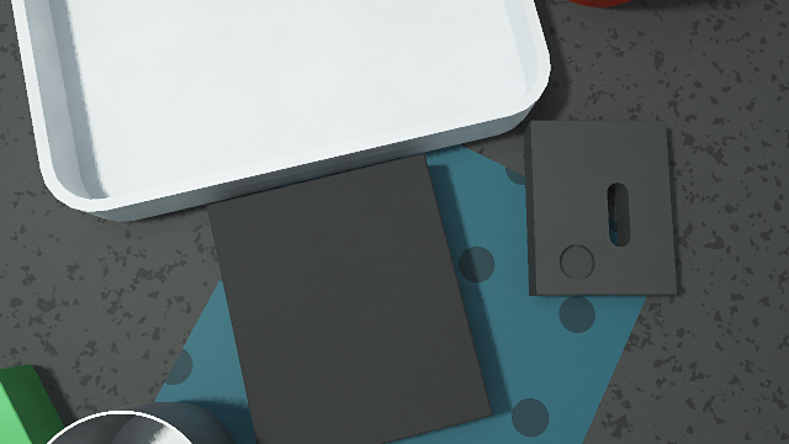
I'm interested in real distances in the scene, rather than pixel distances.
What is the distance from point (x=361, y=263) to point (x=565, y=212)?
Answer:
~10.7 centimetres
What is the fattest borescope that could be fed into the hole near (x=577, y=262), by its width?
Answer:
~1.8 centimetres
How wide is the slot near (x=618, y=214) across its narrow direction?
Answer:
~1.1 centimetres
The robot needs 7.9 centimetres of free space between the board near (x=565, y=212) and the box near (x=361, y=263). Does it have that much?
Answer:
no
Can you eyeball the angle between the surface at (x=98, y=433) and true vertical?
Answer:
~6°
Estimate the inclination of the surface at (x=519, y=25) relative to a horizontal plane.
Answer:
~90°
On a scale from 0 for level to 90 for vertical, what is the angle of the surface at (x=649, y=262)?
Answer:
~0°
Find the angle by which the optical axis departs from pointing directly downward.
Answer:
~8°
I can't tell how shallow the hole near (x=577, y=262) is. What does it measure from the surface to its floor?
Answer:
~0.4 centimetres
